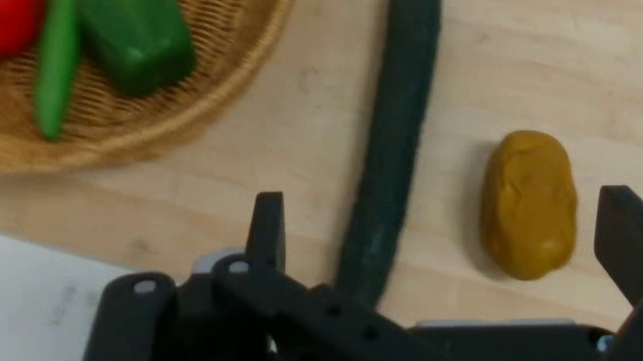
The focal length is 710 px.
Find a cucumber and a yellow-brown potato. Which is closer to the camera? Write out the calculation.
Cucumber: at (414, 12), depth ≈ 49.0 cm
Yellow-brown potato: at (529, 199), depth ≈ 41.7 cm
Depths: 41.7 < 49.0
Closer: yellow-brown potato
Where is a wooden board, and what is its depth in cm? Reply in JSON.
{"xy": [572, 41], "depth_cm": 52.3}
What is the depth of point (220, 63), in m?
0.509
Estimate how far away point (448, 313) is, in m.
0.438
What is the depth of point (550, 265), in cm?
41.1
